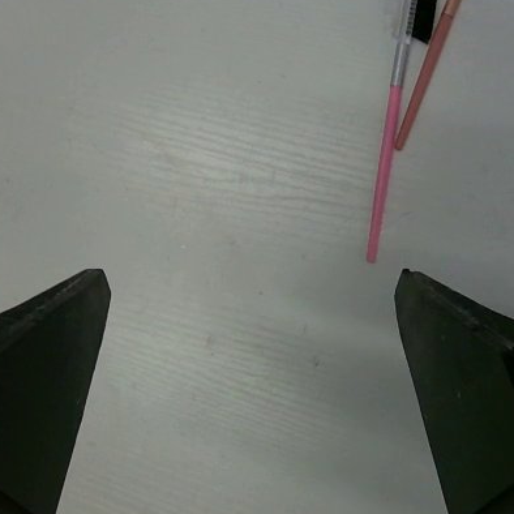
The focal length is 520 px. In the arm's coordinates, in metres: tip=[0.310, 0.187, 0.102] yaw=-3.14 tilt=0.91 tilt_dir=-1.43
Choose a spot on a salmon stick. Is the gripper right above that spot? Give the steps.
Salmon stick: at (436, 43)
Going straight down, the gripper lands at: (289, 260)
Offset right in the image ≈ 0.070 m
Offset up in the image ≈ 0.103 m
Image right, in the arm's axes = (cos(yaw), sin(yaw)) = (cos(-3.14), sin(-3.14)) = (-1.000, -0.002)
Image up, in the arm's axes = (-sin(yaw), cos(yaw)) = (0.002, -1.000)
Move = offset right × image right + offset up × image up = 0.070 × (-1.000, -0.002) + 0.103 × (0.002, -1.000) = (-0.070, -0.103) m
Target = tip + move = (0.310, 0.187) + (-0.070, -0.103) = (0.240, 0.084) m
Length of the move = √((-0.070)² + (-0.103)²) = 0.125 m
Lined up (within 0.02 m)? 0.125 ≥ 0.02, so no
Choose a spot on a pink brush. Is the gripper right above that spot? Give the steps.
Pink brush: at (386, 151)
Going straight down, the gripper lands at: (289, 260)
Offset right in the image ≈ 0.047 m
Offset up in the image ≈ 0.052 m
Image right, in the arm's axes = (cos(yaw), sin(yaw)) = (cos(-3.14), sin(-3.14)) = (-1.000, -0.002)
Image up, in the arm's axes = (-sin(yaw), cos(yaw)) = (0.002, -1.000)
Move = offset right × image right + offset up × image up = 0.047 × (-1.000, -0.002) + 0.052 × (0.002, -1.000) = (-0.047, -0.052) m
Target = tip + move = (0.310, 0.187) + (-0.047, -0.052) = (0.263, 0.135) m
Length of the move = √((-0.047)² + (-0.052)²) = 0.070 m
Lined up (within 0.02 m)? 0.070 ≥ 0.02, so no
